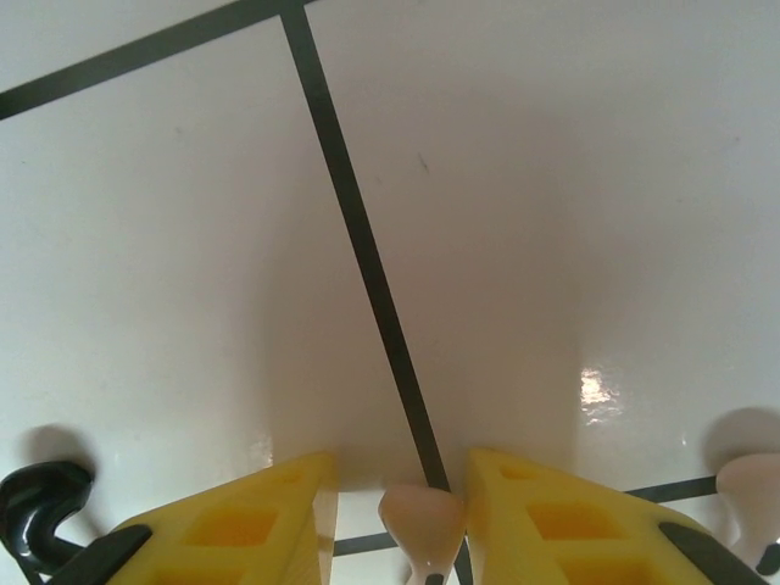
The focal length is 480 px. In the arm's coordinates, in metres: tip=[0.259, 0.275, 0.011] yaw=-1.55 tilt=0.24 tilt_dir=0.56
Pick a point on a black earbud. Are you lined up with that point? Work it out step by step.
Black earbud: at (42, 494)
Going straight down, the gripper lands at: (401, 470)
Gap right in the picture ≈ -0.071 m
Gap up in the picture ≈ -0.004 m
Picture right, in the arm's axes = (cos(yaw), sin(yaw)) = (cos(-1.55), sin(-1.55)) = (0.021, -1.000)
Picture up, in the arm's axes = (-sin(yaw), cos(yaw)) = (1.000, 0.021)
Move = gap right × picture right + gap up × picture up = -0.071 × (0.021, -1.000) + (-0.004) × (1.000, 0.021) = (-0.005, 0.071) m
Target = tip + move = (0.259, 0.275) + (-0.005, 0.071) = (0.254, 0.346) m
Distance to move = √((-0.005)² + 0.071²) = 0.071 m
Lined up (within 0.02 m)? 0.071 ≥ 0.02, so no
